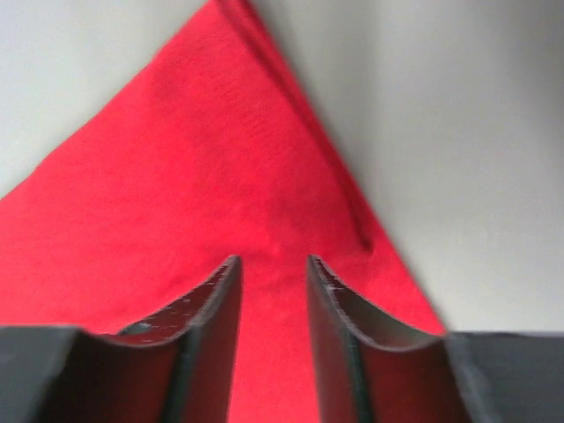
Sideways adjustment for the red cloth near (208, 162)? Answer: Left 3.3 cm.
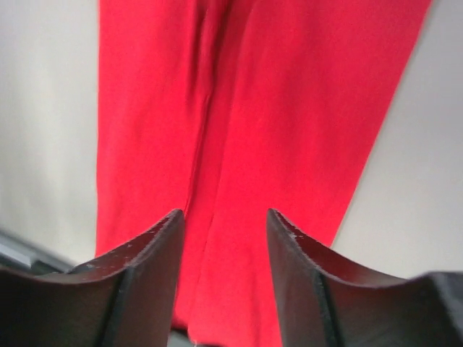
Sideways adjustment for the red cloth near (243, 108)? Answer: Right 1.4 cm.
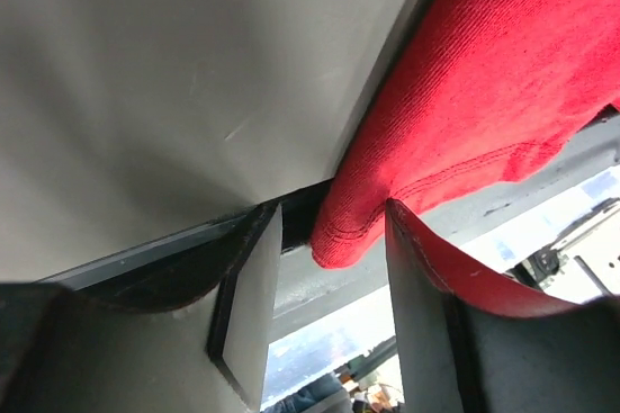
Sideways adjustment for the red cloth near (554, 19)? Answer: Right 5.0 cm.
